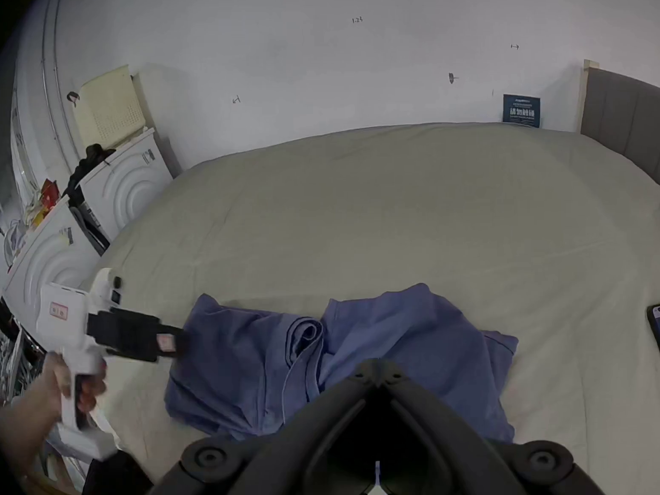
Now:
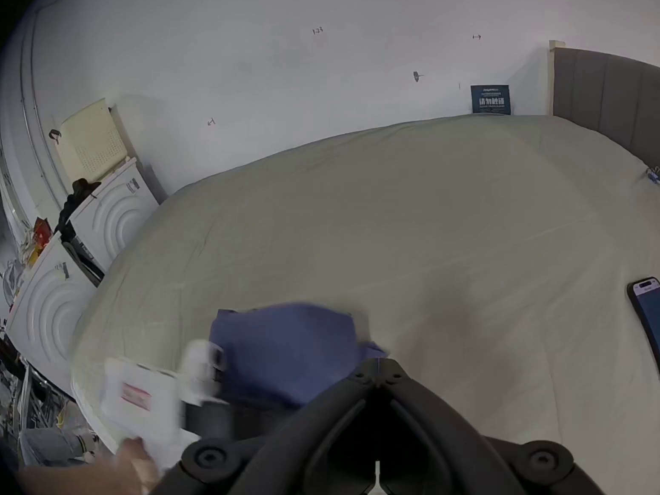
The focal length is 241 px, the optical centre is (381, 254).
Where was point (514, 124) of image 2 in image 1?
[543, 137]
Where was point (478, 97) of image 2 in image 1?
[509, 106]
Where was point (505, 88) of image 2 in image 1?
[537, 101]
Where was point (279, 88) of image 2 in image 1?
[311, 73]
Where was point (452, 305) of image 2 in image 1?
[492, 311]
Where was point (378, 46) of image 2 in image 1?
[417, 43]
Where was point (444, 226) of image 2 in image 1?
[482, 231]
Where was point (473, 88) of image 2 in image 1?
[506, 97]
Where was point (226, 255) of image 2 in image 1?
[247, 236]
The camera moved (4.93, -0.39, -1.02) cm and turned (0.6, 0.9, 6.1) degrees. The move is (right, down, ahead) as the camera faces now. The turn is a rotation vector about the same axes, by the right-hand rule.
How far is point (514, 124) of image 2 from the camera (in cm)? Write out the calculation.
Same point in image 1: (543, 137)
Lens distortion: too large to triangulate
Estimated depth ≈ 68.2 cm
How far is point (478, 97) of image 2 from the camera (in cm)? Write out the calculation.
Same point in image 1: (509, 106)
Lens distortion: too large to triangulate
Estimated depth ≈ 83.2 cm
